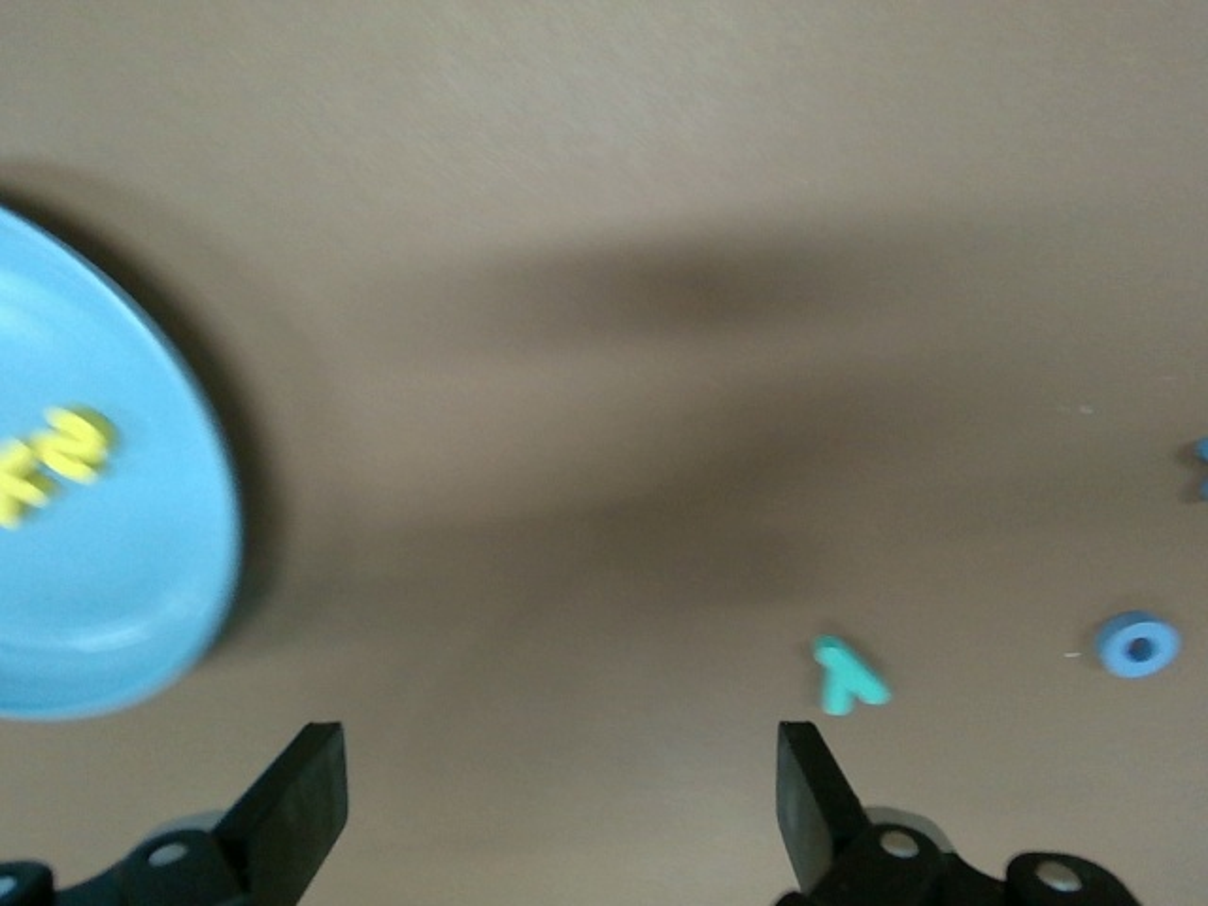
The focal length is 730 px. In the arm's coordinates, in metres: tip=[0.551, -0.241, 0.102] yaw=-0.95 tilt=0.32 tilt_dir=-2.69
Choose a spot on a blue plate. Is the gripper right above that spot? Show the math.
Blue plate: pixel (119, 501)
Where the gripper would land: (596, 515)
Gap right in the picture: about -0.171 m
Gap up in the picture: about 0.010 m
Picture right, in the arm's axes = (cos(yaw), sin(yaw)) = (cos(-0.95), sin(-0.95)) = (0.582, -0.813)
Picture up, in the arm's axes = (-sin(yaw), cos(yaw)) = (0.813, 0.582)
Move = gap right * picture right + gap up * picture up = -0.171 * (0.582, -0.813) + 0.010 * (0.813, 0.582) = (-0.091, 0.145) m
Target = tip + move = (0.551, -0.241) + (-0.091, 0.145) = (0.460, -0.096) m
Length of the move = sqrt((-0.091)^2 + 0.145^2) = 0.171 m
Lined up (within 0.02 m)? 0.171 >= 0.02, so no
